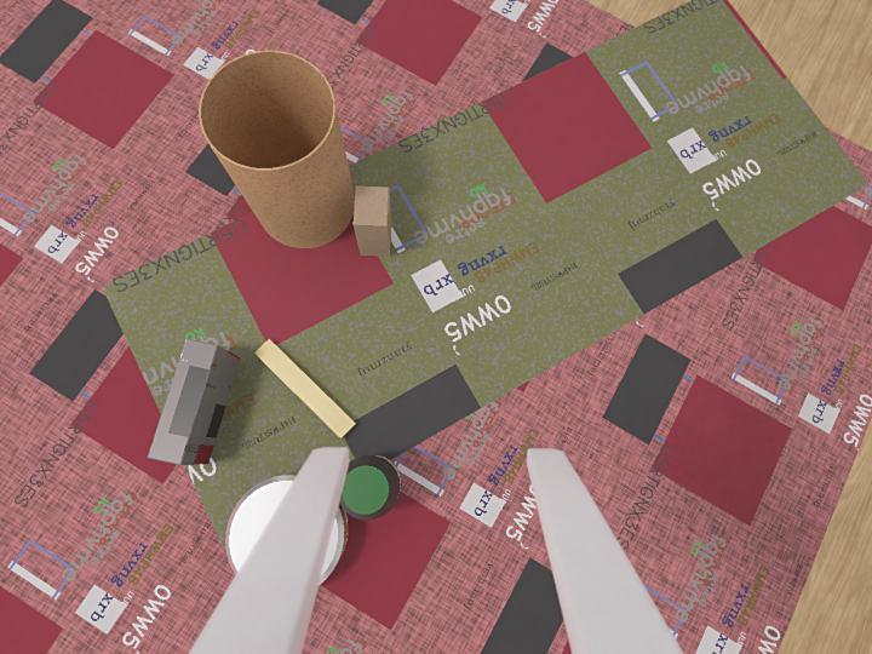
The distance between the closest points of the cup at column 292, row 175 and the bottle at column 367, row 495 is 183 mm.
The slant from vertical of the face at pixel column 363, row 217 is 89°.
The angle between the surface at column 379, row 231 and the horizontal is 90°.
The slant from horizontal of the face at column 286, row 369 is 1°.
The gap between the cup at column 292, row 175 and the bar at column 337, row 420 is 84 mm.
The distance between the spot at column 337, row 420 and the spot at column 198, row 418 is 103 mm.
